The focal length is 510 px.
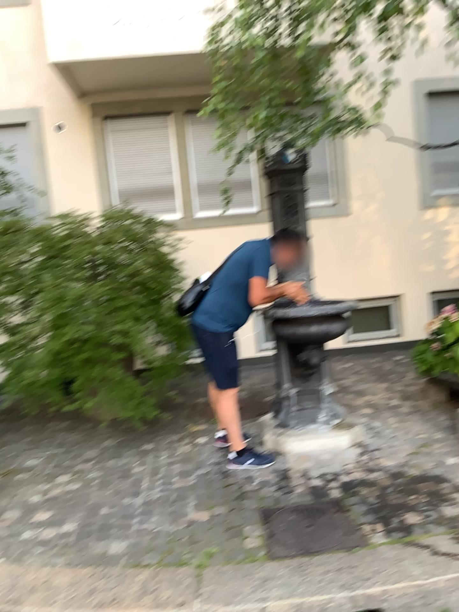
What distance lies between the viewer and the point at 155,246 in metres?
4.38

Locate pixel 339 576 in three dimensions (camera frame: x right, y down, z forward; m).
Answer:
(0.48, 1.19, 2.23)

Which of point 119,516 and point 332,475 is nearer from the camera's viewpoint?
point 119,516

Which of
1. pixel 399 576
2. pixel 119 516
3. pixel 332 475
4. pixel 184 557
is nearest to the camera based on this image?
pixel 399 576

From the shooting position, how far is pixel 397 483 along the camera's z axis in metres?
2.98

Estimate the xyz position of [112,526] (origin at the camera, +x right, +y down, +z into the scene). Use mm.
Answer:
(-645, 1212, 2793)

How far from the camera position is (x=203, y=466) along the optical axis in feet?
11.3

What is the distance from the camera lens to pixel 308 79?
9.64 feet

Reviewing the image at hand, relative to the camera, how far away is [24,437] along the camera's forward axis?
434cm

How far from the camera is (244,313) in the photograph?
330 cm

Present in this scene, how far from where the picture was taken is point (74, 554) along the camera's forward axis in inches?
101

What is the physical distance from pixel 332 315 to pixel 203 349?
0.85 m

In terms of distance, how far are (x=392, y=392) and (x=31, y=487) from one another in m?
3.01

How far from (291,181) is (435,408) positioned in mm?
2138

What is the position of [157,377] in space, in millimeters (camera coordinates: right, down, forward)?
(-605, 613, 4258)

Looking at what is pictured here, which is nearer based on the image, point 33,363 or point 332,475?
point 332,475

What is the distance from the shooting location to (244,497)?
9.82ft

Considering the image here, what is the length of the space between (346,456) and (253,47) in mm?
2604

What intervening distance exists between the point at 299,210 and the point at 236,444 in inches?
66.2

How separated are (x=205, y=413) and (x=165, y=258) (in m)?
1.41

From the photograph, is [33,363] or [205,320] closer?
[205,320]

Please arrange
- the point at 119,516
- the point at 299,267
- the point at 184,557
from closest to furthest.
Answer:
the point at 184,557
the point at 119,516
the point at 299,267

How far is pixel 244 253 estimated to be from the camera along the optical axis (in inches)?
124
